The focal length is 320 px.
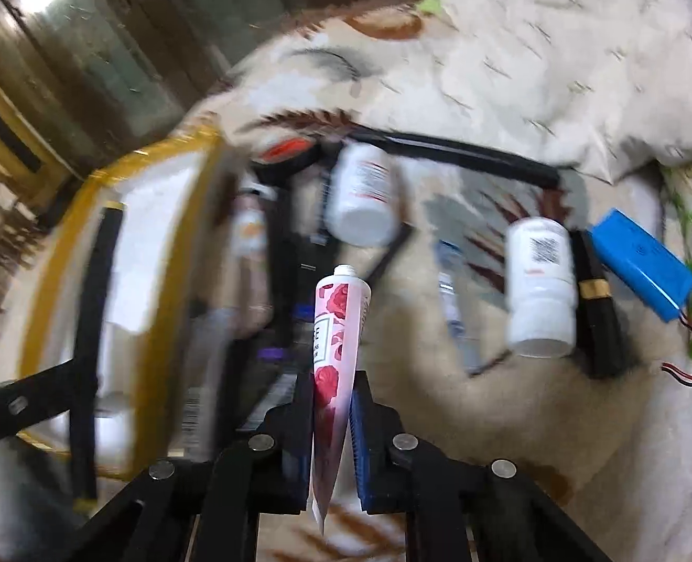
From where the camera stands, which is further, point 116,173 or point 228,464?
point 116,173

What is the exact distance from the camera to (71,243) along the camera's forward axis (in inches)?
9.80

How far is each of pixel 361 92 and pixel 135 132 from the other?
1.834 metres

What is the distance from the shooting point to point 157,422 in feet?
0.477

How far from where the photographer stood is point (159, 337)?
16.3 cm

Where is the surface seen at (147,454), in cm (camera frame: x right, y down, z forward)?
(-10.7, 9.3, 13.2)

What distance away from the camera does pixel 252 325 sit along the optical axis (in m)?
0.166

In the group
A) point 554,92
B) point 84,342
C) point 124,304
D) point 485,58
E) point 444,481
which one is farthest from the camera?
point 124,304

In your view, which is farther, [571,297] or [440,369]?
[440,369]

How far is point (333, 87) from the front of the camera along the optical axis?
0.969ft

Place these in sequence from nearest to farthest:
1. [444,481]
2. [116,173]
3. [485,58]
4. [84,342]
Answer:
[444,481] → [84,342] → [485,58] → [116,173]

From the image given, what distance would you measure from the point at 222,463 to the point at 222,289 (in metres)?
0.153

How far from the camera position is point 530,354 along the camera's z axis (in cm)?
12.2

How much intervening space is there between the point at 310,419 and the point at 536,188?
18.2 cm

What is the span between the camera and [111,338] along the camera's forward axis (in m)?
0.174

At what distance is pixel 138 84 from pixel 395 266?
173.8cm

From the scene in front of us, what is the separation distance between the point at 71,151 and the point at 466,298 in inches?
106.94

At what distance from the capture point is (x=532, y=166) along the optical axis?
167 millimetres

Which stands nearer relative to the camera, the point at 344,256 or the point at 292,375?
the point at 292,375

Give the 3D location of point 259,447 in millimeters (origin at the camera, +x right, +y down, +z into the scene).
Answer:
(-21, 41, 70)

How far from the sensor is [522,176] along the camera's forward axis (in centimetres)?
17.2

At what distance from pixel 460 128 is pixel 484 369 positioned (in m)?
0.156

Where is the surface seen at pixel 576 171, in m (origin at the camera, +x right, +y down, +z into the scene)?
(0.154, -0.076, 0.167)
